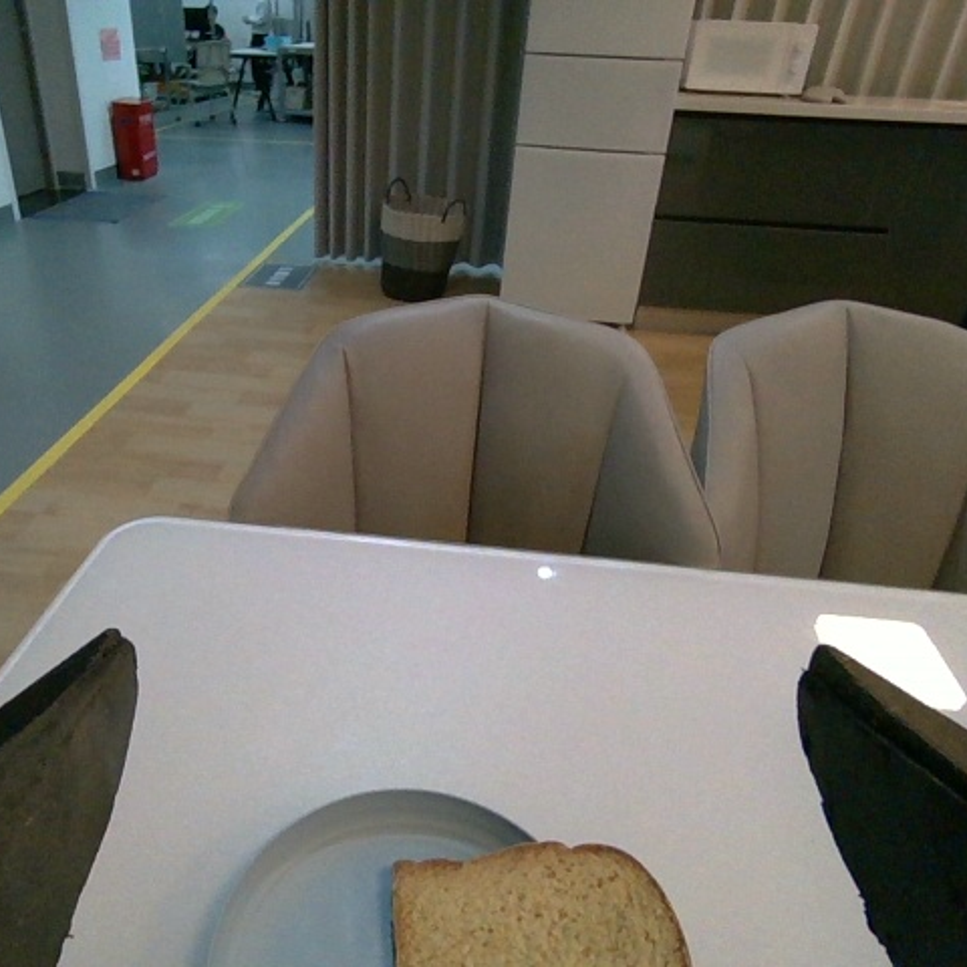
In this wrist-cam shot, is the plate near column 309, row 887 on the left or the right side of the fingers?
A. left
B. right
A.
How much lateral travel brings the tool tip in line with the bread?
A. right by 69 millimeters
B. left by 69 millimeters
A.
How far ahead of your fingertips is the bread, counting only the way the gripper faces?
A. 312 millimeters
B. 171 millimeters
B.
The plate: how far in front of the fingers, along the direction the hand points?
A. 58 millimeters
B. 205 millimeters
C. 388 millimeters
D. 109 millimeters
B.
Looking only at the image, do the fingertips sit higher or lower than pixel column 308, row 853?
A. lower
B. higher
B.
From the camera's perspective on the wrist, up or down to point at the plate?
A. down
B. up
A.
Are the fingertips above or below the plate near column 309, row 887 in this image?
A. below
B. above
B.
